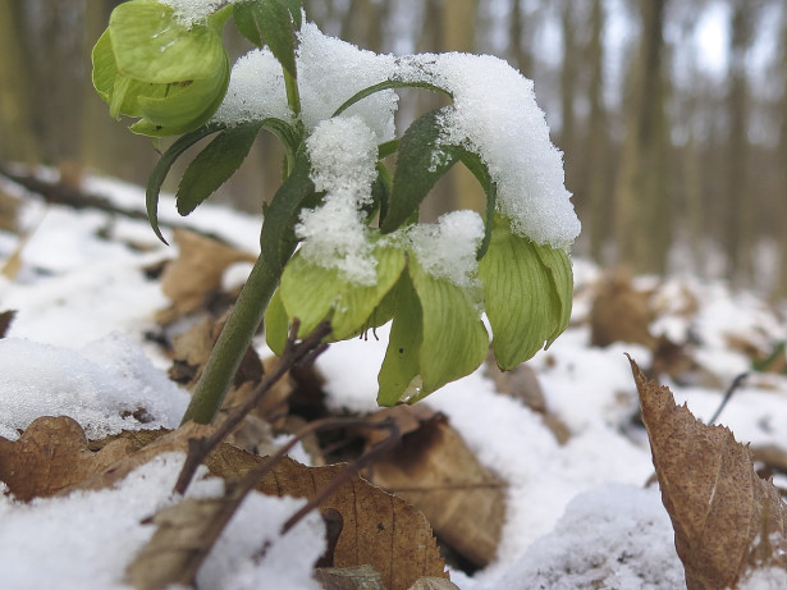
Operator: How wide is the green stem seen at column 234, row 339, so I know how far to open the claw?
Robot: 0.5 cm.
Operator: What's the grasp width for the green flower bud seen at column 524, row 293?
Robot: 1.5 cm.
Operator: Say how far the green flower bud seen at column 524, row 293 is from the green stem seen at column 234, row 339.
Robot: 5.4 cm.
Operator: Can you estimate how long the drooping green flower seen at column 397, row 301 is?
Robot: 3.4 cm.
